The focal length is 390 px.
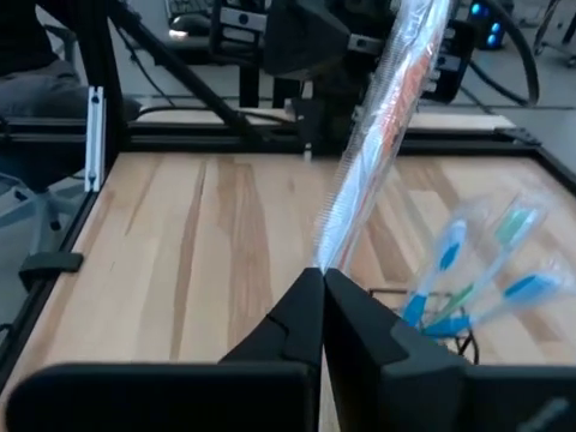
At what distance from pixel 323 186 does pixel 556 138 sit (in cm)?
300.1

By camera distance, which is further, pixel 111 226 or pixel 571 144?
pixel 571 144

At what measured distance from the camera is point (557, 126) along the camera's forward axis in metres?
3.019

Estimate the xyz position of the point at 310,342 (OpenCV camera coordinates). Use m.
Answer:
(0.004, 0.021, 0.065)

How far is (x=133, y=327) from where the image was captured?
0.378 meters

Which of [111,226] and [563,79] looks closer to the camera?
[111,226]

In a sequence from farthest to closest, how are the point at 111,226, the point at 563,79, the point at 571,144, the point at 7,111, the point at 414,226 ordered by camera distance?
the point at 563,79, the point at 571,144, the point at 7,111, the point at 414,226, the point at 111,226

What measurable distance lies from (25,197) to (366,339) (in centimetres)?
204.9

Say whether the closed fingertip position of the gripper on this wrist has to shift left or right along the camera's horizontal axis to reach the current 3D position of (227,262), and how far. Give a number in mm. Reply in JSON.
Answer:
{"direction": "left", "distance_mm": 81}

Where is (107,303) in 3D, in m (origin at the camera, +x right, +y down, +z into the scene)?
(-0.186, 0.090, 0.399)

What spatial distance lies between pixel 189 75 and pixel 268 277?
0.326m

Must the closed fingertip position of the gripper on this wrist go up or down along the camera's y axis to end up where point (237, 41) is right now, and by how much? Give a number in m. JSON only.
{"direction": "up", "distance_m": 0.137}

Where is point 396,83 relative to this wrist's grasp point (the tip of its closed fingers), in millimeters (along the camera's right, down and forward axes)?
(25, -62, 17)

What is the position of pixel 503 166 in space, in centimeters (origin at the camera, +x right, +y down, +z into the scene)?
(37.7, -8.7, 68.2)

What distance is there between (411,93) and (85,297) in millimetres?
393

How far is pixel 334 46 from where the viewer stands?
9.11 inches

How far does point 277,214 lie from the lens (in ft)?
1.750

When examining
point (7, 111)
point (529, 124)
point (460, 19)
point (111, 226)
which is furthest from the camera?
point (529, 124)

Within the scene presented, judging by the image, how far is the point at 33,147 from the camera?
61.0cm

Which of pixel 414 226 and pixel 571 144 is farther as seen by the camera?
pixel 571 144

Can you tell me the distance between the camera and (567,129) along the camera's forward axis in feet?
9.811

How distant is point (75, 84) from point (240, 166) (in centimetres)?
66.6

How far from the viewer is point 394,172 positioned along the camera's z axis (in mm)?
639

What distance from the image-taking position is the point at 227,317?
1.296 feet

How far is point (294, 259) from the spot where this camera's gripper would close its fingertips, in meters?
0.359

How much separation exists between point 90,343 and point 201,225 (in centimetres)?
19.4

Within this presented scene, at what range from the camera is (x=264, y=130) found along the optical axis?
67.1 cm
